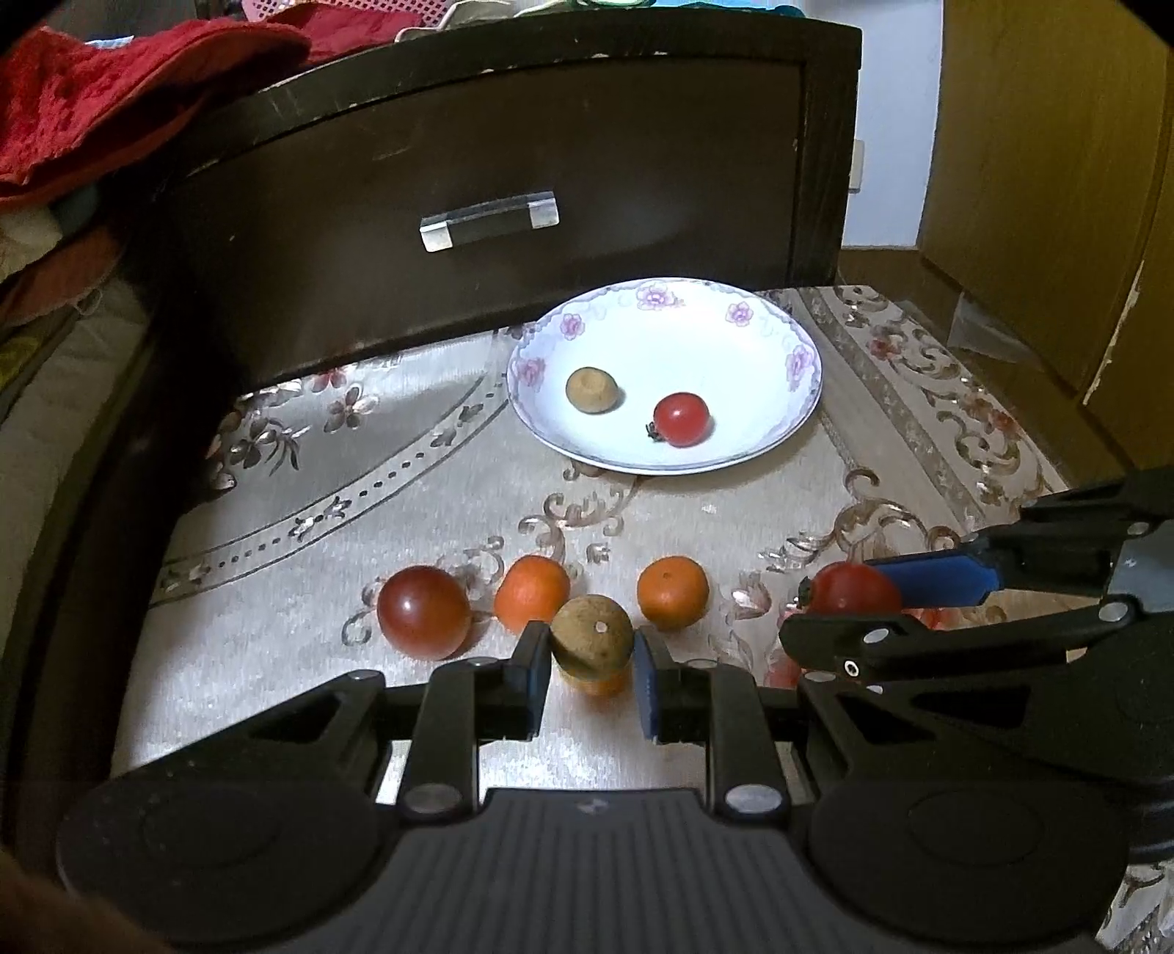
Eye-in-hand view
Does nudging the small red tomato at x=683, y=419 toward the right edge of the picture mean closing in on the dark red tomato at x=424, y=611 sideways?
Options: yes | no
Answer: no
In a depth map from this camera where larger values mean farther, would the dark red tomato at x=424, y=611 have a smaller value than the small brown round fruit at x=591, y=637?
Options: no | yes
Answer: no
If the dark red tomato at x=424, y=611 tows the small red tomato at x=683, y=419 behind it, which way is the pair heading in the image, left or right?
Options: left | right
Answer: left
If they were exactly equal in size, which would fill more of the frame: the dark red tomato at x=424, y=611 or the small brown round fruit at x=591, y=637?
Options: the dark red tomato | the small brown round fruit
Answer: the small brown round fruit
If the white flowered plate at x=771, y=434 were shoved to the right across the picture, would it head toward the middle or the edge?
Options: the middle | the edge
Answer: the edge
